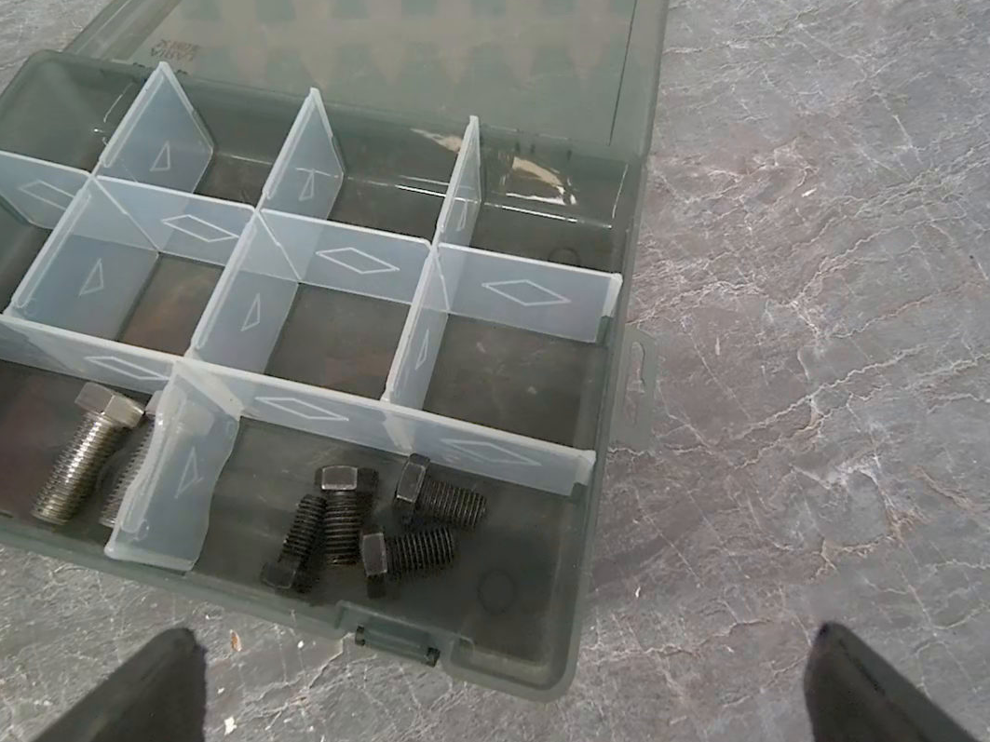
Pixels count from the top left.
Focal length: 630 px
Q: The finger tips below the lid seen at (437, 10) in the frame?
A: yes
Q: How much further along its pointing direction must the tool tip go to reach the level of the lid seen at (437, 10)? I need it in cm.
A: 35.7cm
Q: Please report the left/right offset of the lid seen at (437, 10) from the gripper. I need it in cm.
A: left: 3.7cm
